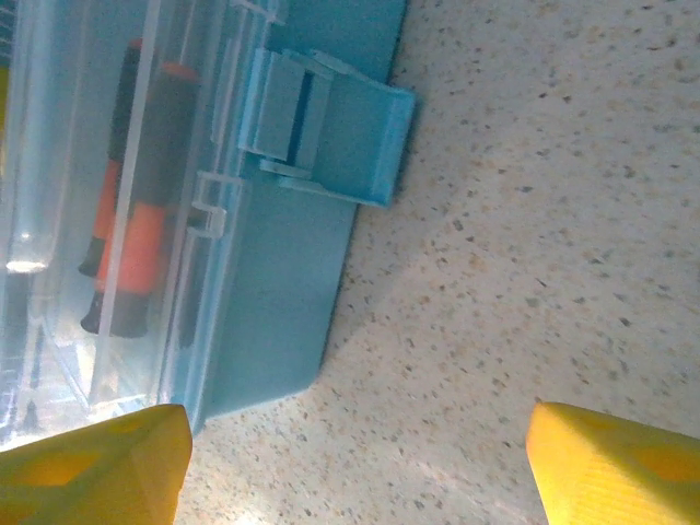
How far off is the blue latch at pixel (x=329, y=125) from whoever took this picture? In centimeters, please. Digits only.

15.7

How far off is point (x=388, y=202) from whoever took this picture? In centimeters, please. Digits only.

17.8

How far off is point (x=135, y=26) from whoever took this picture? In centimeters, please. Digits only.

12.4

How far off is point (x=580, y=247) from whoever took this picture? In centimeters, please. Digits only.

13.6

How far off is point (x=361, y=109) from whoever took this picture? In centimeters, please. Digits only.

16.4

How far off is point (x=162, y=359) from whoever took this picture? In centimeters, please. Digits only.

14.8

